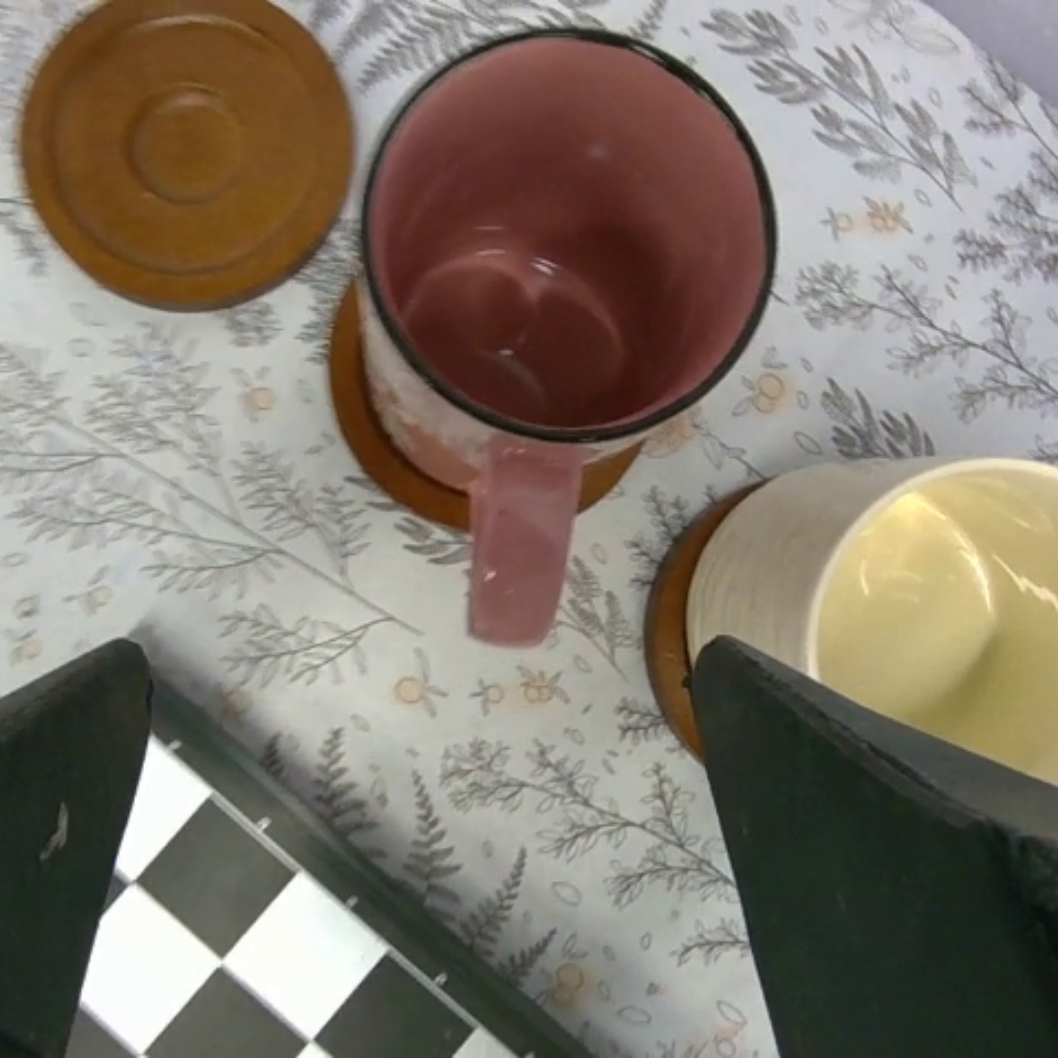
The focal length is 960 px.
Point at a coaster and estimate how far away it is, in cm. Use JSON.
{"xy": [186, 122], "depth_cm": 31.3}
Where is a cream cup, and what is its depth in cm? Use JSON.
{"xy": [951, 583], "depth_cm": 30.1}
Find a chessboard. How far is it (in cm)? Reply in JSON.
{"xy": [270, 957], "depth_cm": 28.4}
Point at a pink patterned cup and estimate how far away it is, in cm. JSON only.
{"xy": [569, 199], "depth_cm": 26.4}
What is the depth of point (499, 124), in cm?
22.4
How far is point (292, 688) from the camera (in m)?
0.310
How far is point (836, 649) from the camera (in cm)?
30.8
